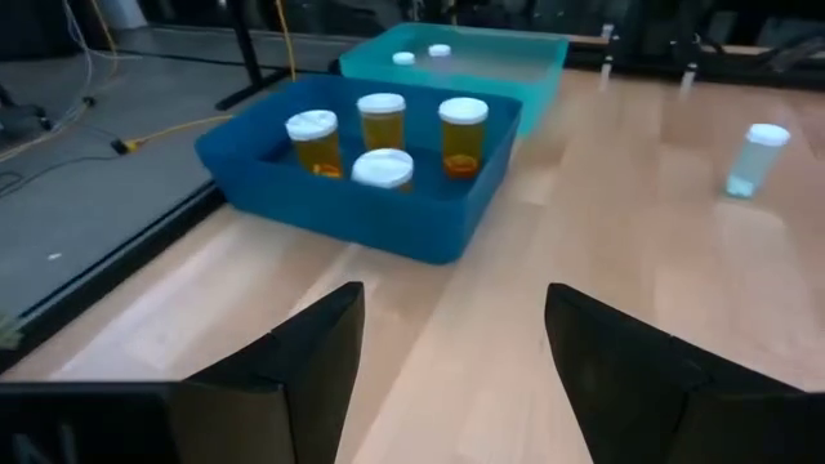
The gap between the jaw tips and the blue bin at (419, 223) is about 19.2 centimetres.
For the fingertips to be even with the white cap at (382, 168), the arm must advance 21.4 centimetres.
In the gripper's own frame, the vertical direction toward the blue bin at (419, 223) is down.
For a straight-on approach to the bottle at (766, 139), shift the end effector 27.8 centimetres to the right and 1.4 centimetres up.
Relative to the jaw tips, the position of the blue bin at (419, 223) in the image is higher.
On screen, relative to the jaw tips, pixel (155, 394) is lower.
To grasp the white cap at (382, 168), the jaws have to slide left.
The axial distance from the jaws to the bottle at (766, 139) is 25.2 centimetres.
